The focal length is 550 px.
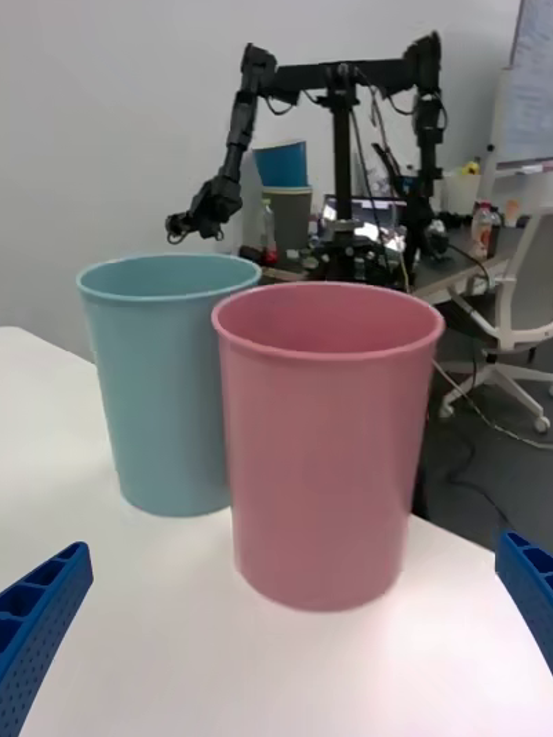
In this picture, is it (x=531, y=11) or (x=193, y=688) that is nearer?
(x=193, y=688)

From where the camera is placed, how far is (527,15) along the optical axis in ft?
9.49

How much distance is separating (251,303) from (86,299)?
0.451 feet

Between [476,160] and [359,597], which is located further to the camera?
[476,160]

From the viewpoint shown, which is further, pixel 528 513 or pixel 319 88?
pixel 528 513

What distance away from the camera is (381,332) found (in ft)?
1.46

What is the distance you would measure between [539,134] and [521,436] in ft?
7.42

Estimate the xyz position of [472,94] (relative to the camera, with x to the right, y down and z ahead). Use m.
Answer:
(1.189, -1.665, 3.313)

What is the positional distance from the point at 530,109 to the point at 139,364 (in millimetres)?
3593

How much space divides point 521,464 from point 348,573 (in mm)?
1911

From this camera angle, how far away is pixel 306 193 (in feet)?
6.69

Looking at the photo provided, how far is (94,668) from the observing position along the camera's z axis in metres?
0.37

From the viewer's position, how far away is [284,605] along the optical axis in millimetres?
419

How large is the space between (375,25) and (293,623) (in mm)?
2738

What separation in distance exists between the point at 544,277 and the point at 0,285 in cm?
201.3

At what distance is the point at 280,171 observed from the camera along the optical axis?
1989 mm

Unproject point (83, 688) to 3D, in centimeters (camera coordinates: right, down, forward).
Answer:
(-13.1, 21.7, 35.5)

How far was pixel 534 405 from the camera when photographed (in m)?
2.33

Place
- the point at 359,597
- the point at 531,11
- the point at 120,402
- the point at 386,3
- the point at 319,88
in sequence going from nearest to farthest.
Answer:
the point at 359,597, the point at 120,402, the point at 319,88, the point at 386,3, the point at 531,11

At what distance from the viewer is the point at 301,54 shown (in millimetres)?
2183

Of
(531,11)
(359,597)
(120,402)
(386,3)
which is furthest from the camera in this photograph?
(531,11)

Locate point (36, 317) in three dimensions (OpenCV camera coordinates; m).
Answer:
(-0.718, -0.152, 1.644)

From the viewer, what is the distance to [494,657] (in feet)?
1.22
